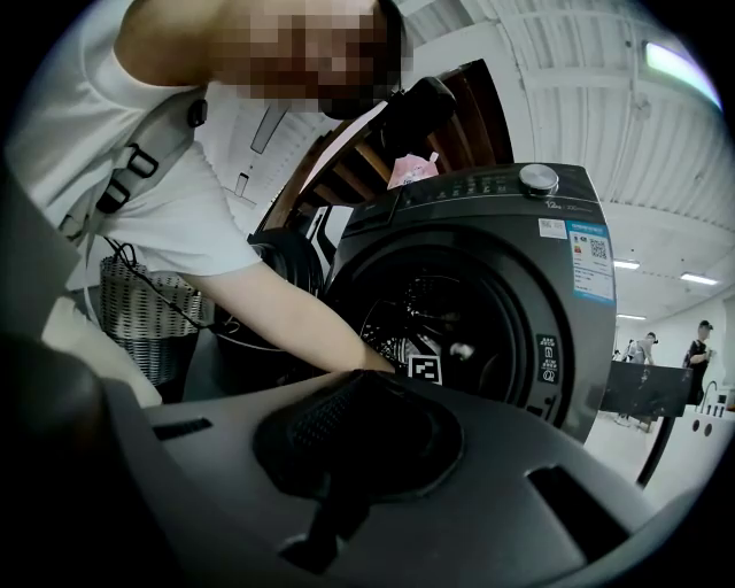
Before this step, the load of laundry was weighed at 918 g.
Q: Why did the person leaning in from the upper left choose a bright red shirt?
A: The shirt isn't red; it is white.
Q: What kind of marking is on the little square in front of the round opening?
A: It has a blocky black-and-white pattern, like a printed code marker.
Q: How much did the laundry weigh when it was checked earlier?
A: 918 g
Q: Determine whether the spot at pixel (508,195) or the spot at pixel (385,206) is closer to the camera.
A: Closer: the spot at pixel (508,195)
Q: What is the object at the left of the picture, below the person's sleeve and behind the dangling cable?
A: It is a woven wicker basket.
